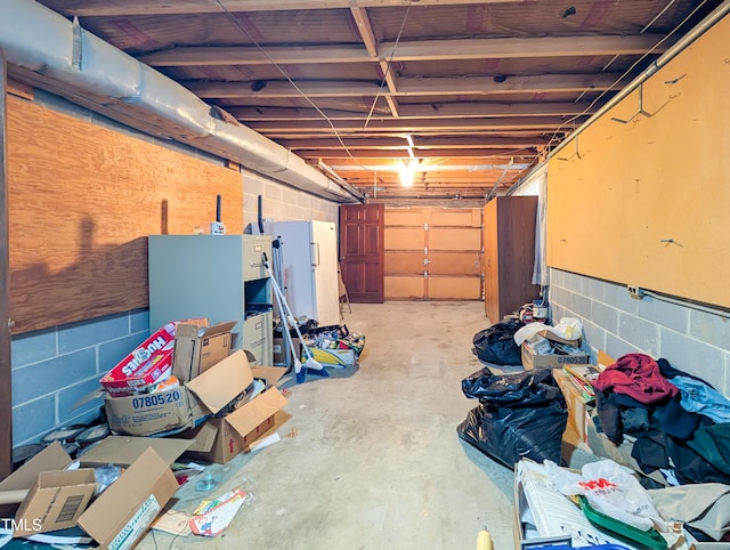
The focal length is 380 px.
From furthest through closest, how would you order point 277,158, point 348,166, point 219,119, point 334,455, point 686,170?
1. point 348,166
2. point 277,158
3. point 219,119
4. point 334,455
5. point 686,170

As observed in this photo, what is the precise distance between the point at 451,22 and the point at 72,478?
8.97 feet

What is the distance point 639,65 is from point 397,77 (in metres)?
1.57

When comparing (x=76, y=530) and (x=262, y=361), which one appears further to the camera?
(x=262, y=361)

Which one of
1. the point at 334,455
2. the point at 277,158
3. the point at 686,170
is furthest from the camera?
the point at 277,158

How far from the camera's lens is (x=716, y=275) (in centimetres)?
156

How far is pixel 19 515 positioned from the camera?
1.29 m

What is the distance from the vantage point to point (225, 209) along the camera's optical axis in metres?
3.58

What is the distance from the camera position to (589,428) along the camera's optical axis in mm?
2051

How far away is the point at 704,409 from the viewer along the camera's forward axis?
5.04 feet

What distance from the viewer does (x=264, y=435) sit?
7.80 feet

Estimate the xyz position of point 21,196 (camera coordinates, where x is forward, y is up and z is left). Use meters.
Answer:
(1.85, 0.38, 1.69)

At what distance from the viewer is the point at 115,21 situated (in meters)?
1.94

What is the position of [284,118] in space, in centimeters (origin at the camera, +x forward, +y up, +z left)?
(325, 136, 70)

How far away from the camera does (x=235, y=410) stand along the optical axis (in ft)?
7.15

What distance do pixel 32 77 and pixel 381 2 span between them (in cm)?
171

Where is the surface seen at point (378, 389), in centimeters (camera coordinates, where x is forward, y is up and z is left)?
(314, -96, -11)

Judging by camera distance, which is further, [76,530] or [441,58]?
[441,58]

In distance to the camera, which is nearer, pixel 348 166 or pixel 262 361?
pixel 262 361

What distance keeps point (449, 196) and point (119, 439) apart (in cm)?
758

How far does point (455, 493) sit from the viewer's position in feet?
5.97

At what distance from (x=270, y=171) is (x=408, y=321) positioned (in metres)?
3.16

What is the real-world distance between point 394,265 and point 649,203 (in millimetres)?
6104
